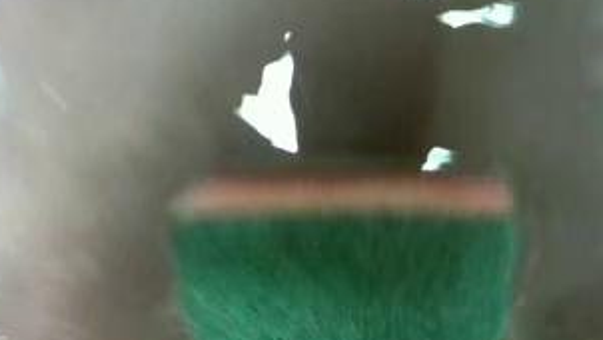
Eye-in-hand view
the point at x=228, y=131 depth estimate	126 millimetres
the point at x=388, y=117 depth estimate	122 millimetres
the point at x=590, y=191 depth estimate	122 millimetres
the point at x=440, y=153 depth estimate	123 millimetres
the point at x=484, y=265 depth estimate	100 millimetres
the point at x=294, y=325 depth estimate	102 millimetres
